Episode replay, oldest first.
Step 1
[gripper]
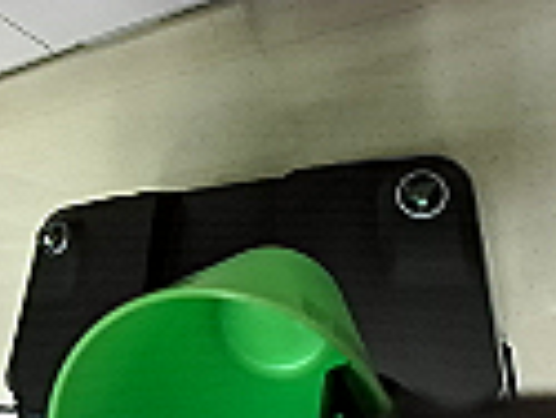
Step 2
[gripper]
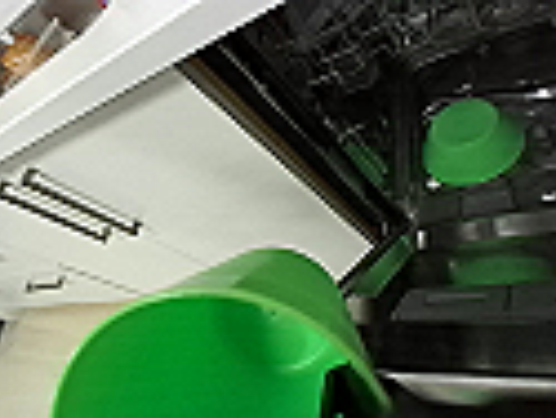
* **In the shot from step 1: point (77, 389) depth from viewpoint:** 6 inches
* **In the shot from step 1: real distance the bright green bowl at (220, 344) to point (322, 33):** 33 inches
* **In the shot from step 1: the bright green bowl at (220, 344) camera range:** 7 inches
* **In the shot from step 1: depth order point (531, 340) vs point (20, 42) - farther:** Point (20, 42)
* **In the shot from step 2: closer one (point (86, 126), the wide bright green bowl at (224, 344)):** The wide bright green bowl at (224, 344)
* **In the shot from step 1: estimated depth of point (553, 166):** 26 inches
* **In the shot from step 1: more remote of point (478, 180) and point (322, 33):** Point (322, 33)
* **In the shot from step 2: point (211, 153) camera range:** 24 inches
